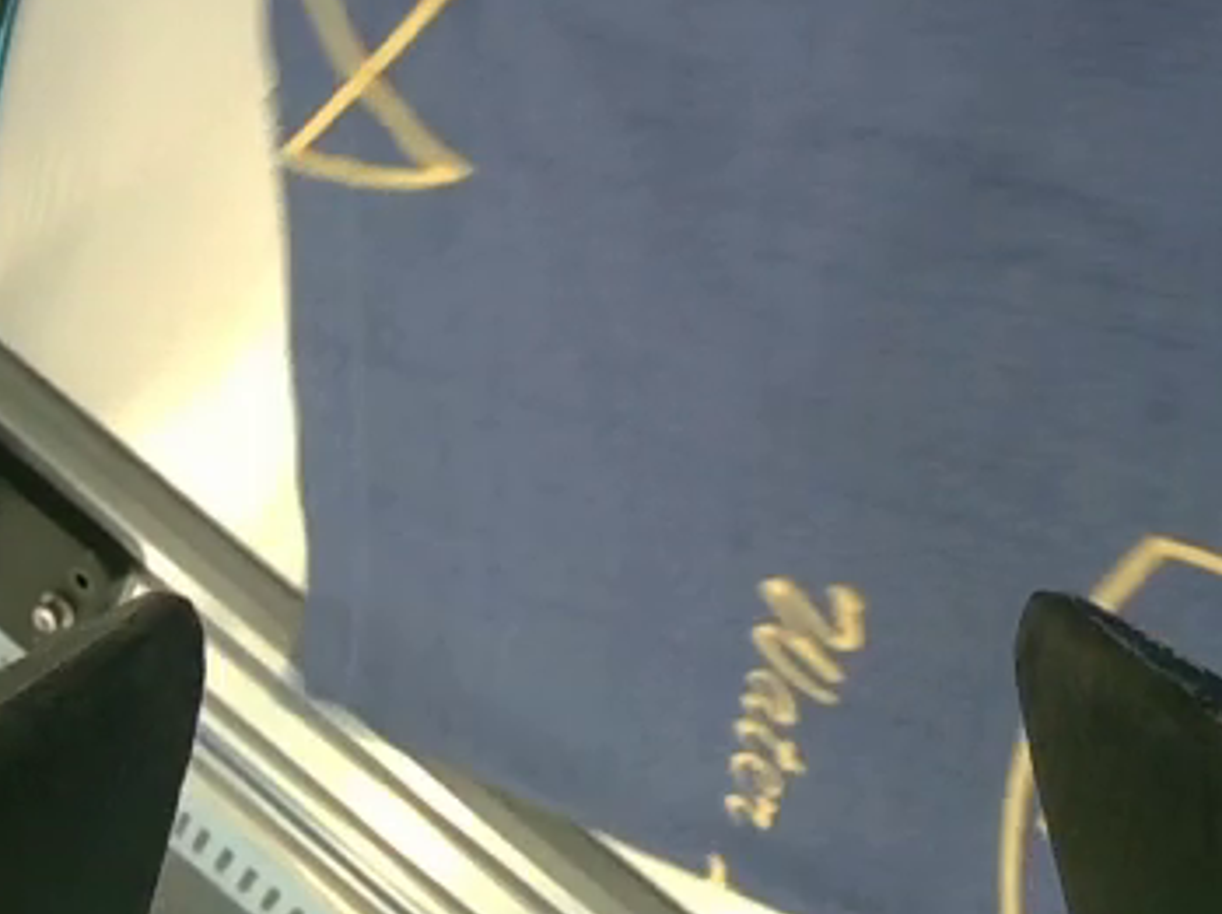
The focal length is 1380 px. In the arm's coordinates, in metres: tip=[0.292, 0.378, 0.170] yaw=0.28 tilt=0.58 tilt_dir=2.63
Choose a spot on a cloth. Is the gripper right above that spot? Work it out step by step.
Cloth: at (1080, 82)
Where the gripper would land: (935, 209)
Gap right in the picture: about 0.025 m
Gap up in the picture: about 0.028 m
Picture right, in the arm's axes = (cos(yaw), sin(yaw)) = (cos(0.28), sin(0.28)) = (0.961, 0.276)
Picture up, in the arm's axes = (-sin(yaw), cos(yaw)) = (-0.276, 0.961)
Move = gap right * picture right + gap up * picture up = 0.025 * (0.961, 0.276) + 0.028 * (-0.276, 0.961) = (0.016, 0.034) m
Goal = tip + move = (0.292, 0.378) + (0.016, 0.034) = (0.308, 0.412) m
Distance to move = sqrt(0.016^2 + 0.034^2) = 0.038 m
Lined up (within 0.02 m)? 0.038 >= 0.02, so no
